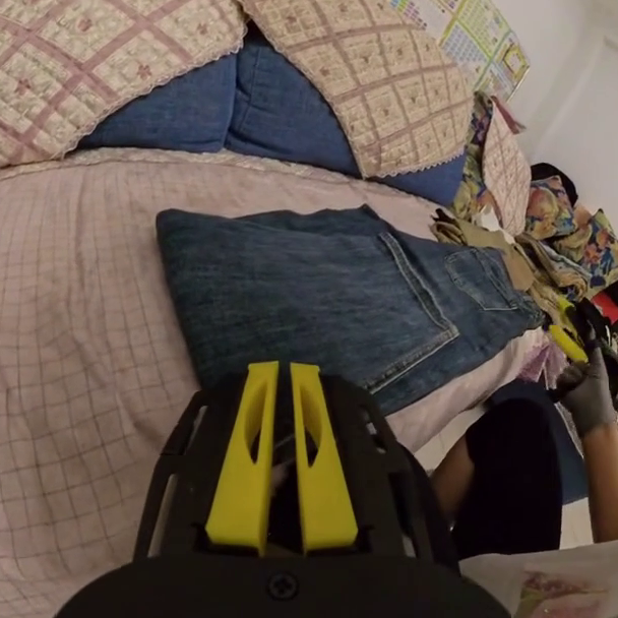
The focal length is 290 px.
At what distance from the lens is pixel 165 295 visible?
0.293 meters

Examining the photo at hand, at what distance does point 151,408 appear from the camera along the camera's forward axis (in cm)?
20.6

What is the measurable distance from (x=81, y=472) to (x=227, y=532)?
18.8 centimetres

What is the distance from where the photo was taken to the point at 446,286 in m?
0.585

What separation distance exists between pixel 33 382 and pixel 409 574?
28.2cm

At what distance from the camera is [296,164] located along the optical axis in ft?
2.733

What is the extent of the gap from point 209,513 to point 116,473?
171 millimetres

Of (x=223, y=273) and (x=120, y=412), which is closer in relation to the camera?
(x=120, y=412)

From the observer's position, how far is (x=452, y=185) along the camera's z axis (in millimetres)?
1300

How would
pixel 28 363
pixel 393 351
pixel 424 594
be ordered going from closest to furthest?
1. pixel 424 594
2. pixel 28 363
3. pixel 393 351

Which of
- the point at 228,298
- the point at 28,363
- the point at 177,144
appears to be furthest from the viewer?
the point at 177,144

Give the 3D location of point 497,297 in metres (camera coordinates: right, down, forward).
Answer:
(0.489, -0.050, 0.668)

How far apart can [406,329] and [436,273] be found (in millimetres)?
266

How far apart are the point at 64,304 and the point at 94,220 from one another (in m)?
0.168

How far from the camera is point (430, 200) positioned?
50.16 inches

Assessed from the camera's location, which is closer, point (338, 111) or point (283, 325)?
point (283, 325)

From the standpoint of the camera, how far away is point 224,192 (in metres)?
0.517

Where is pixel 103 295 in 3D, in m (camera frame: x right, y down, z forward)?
(-0.216, -0.024, 0.258)

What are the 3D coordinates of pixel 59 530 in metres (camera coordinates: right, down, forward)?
(-0.179, 0.147, 0.111)

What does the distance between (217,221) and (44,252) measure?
0.232 metres

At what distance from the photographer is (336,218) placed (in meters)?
0.559

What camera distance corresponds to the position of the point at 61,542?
106 mm

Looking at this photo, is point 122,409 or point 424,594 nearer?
point 424,594
